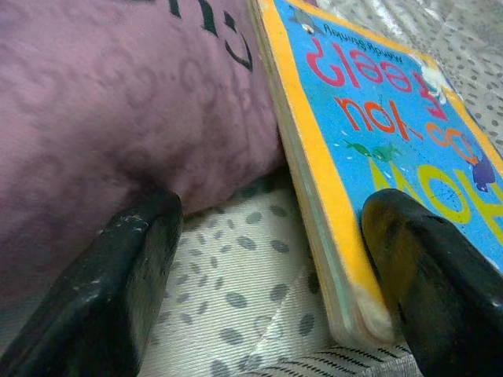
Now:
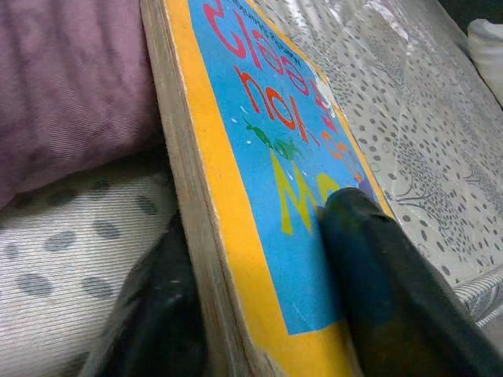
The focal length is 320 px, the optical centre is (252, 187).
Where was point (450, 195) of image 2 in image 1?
out of view
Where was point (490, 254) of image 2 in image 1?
out of view
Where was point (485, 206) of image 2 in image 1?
out of view
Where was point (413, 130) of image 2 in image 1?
out of view
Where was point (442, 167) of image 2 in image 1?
out of view
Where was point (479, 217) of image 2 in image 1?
out of view
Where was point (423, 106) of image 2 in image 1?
out of view
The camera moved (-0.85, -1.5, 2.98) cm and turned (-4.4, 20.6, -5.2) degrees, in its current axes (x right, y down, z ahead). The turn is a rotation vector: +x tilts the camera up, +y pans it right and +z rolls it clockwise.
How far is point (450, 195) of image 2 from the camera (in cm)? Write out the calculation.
Match in image 1: out of view, so can't triangulate
Depth by eye ≈ 23.0 cm
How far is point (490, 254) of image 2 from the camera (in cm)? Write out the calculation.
Match in image 1: out of view, so can't triangulate
Depth by eye ≈ 21.8 cm
